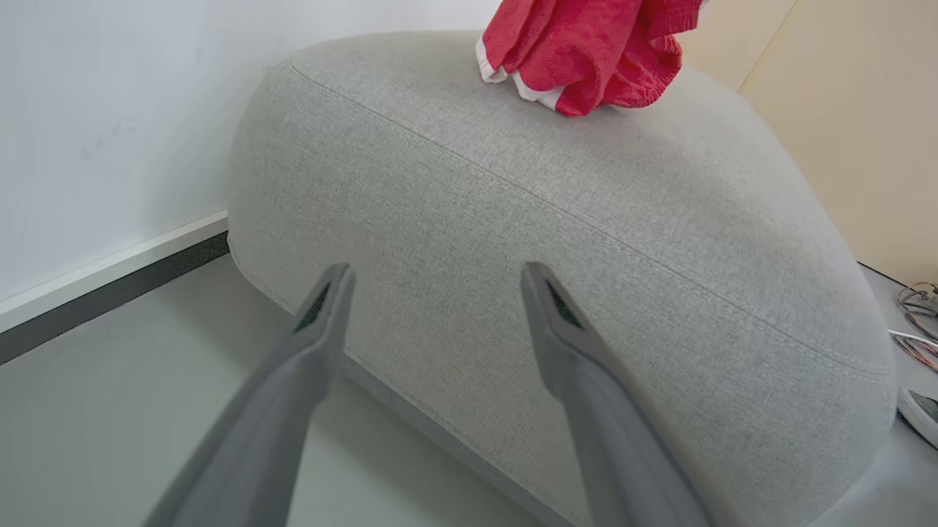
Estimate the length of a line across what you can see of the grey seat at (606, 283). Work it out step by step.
Real size ≈ 50.4 cm
Endpoints: (295, 54), (862, 472)
Size in pixels = √((862 − 295)² + (472 − 54)²) = 704 px
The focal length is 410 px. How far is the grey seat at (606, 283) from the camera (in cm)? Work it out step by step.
Depth = focal length × real size / size in pixels = 410 × 50.4 / 704 = 29.4 cm
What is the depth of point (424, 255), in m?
0.297
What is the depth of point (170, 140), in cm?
43.7
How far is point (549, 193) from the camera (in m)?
0.275
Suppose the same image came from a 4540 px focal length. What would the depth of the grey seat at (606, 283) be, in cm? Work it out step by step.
Depth = focal length × real size / size in pixels = 4540 × 50.4 / 704 = 325.0 cm
